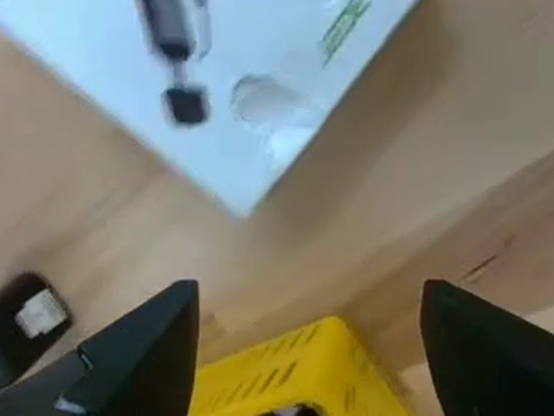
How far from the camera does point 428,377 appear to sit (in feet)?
0.649

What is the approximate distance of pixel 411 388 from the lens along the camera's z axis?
20.2cm

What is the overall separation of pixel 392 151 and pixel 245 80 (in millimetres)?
50

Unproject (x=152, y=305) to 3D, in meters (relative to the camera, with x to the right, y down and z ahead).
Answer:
(-0.021, 0.017, 0.093)

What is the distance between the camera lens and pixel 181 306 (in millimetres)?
91

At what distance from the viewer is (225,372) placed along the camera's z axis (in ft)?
0.623

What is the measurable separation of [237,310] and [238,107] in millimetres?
87

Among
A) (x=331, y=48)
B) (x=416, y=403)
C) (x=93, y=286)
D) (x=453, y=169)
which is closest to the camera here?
(x=331, y=48)

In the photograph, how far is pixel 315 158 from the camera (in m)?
0.176

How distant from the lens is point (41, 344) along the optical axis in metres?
0.223

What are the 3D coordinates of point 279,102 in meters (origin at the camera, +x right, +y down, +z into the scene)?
(0.001, -0.029, 0.153)

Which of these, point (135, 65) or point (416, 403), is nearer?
point (135, 65)

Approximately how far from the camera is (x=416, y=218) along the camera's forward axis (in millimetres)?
174

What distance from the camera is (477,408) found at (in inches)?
3.31

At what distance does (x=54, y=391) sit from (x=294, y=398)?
0.320 feet

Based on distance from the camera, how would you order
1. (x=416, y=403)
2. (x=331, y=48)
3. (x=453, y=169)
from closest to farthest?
(x=331, y=48) < (x=453, y=169) < (x=416, y=403)

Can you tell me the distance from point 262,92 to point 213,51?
0.018m

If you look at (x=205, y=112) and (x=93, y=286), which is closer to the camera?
(x=205, y=112)

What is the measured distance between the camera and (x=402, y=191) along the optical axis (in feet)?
0.564

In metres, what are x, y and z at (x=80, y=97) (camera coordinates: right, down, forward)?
(-0.070, -0.039, 0.193)

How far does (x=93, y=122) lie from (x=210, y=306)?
8.2 centimetres
